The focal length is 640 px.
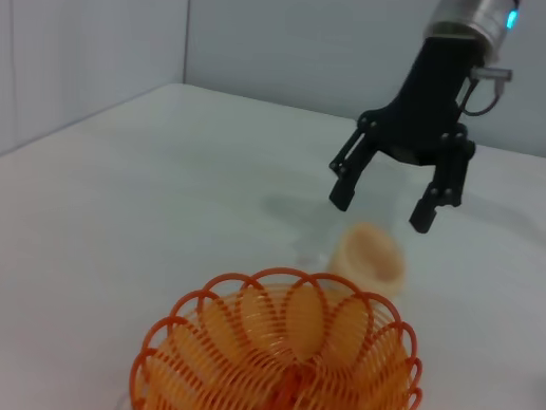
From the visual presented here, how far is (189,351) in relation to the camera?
0.382m

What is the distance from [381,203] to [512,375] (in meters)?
0.266

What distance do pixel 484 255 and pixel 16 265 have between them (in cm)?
40.5

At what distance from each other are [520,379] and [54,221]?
14.97 inches

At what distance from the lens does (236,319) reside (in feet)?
1.328

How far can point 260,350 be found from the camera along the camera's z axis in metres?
0.405

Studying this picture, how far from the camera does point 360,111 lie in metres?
0.939

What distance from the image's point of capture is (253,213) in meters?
0.607

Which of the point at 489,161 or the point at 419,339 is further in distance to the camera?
the point at 489,161

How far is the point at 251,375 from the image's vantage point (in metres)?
0.389

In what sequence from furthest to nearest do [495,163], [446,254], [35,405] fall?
[495,163] → [446,254] → [35,405]

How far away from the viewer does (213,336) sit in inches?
15.58

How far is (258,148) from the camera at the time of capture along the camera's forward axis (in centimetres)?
77.4

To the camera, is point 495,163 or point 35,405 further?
point 495,163

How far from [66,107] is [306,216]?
0.976ft

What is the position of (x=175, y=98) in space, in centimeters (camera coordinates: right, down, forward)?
(-13.6, -14.8, 90.7)

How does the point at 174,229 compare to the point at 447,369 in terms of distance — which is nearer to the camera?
the point at 447,369

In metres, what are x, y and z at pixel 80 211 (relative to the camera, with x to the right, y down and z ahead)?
(-0.166, 0.006, 0.561)

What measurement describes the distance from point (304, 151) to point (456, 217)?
0.679 ft

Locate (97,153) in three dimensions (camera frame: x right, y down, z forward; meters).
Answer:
(-0.185, -0.054, 0.684)

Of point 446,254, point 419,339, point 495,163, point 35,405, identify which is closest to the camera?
point 35,405

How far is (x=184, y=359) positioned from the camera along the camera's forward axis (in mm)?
377

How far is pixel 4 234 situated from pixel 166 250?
4.92 inches
